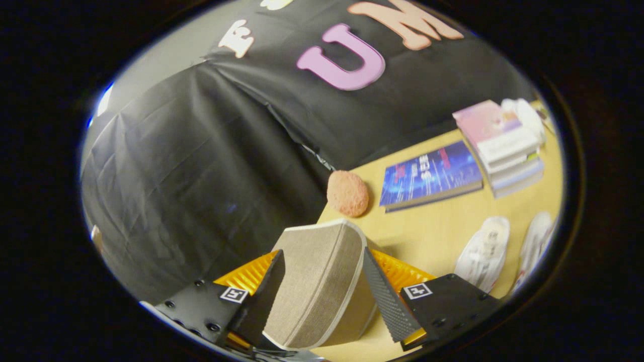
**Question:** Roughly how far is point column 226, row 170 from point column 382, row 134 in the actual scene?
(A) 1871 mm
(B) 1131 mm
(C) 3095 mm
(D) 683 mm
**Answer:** D

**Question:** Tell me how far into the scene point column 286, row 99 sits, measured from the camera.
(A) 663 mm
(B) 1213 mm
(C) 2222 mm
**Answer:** A

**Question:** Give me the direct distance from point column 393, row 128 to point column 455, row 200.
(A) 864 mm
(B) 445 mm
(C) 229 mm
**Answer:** B

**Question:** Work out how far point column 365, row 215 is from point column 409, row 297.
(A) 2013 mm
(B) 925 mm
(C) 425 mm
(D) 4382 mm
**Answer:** C

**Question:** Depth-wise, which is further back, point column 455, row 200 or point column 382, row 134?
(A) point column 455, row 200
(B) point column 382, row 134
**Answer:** B

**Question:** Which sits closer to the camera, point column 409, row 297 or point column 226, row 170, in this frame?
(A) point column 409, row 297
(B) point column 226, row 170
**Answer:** A

